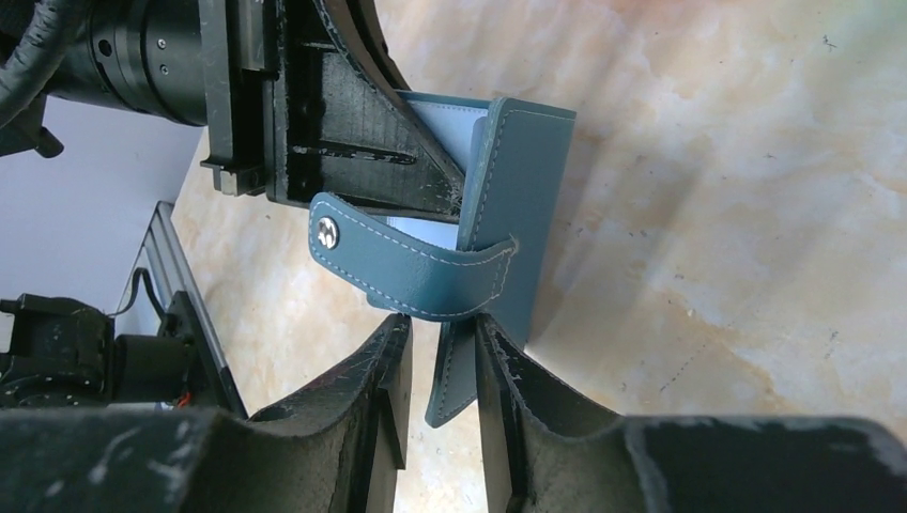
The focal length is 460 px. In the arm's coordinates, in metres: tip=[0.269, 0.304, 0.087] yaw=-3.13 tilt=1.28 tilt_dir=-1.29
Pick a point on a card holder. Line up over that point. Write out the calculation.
Card holder: pixel (432, 282)
Going straight down, the gripper lands at: (555, 345)
Gap right in the picture ≈ 0.017 m, ignoring height (the point only appears left of the landing spot because of the viewpoint)
Gap up in the picture ≈ 0.006 m
Picture right, in the arm's axes = (cos(yaw), sin(yaw)) = (cos(-3.13), sin(-3.13)) = (-1.000, -0.012)
Picture up, in the arm's axes = (-sin(yaw), cos(yaw)) = (0.012, -1.000)
Move = gap right × picture right + gap up × picture up = 0.017 × (-1.000, -0.012) + 0.006 × (0.012, -1.000) = (-0.017, -0.006) m
Target = tip + move = (0.269, 0.304) + (-0.017, -0.006) = (0.252, 0.298) m
Length of the move = √((-0.017)² + (-0.006)²) = 0.018 m
Lined up before moving (within 0.02 m)? 0.018 < 0.02, so yes
